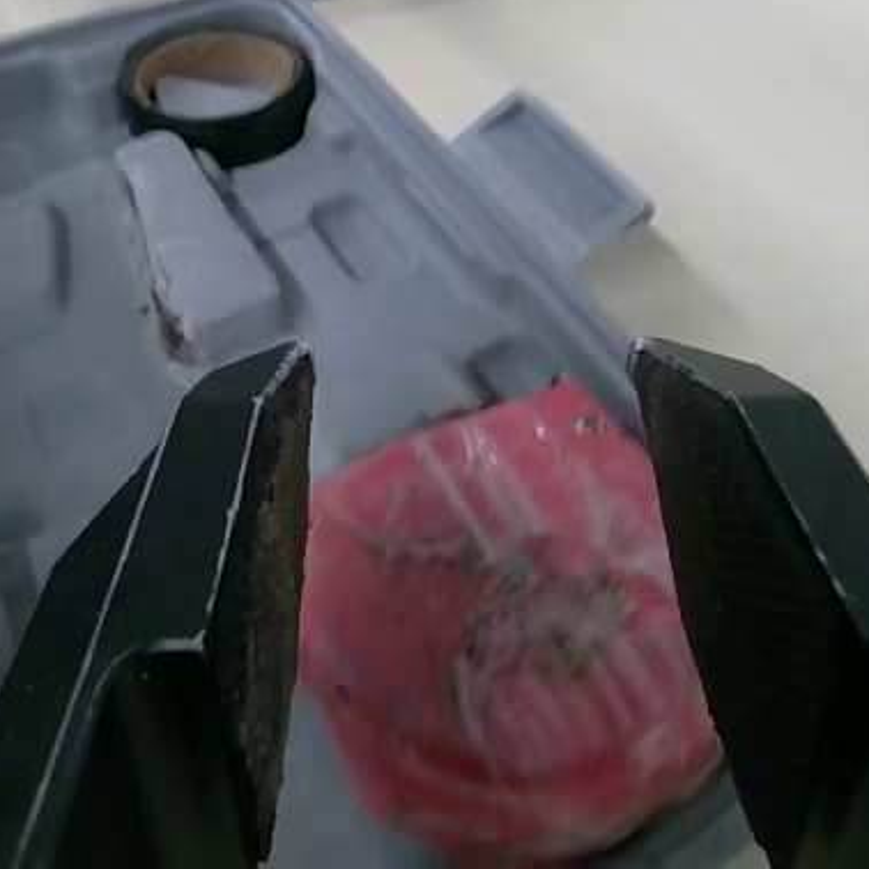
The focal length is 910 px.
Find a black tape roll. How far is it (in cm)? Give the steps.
Position in the image: (240, 139)
Endpoints: (122, 98), (313, 98)
Apparent size = 313 - 122 = 191 px
Physical size: about 4.2 cm
Distance from the camera = focal length * physical size / apparent size = 910 * 4.2 / 191 = 20.0 cm
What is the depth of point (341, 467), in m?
0.148
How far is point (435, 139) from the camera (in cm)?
19.2
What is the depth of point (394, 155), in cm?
19.8
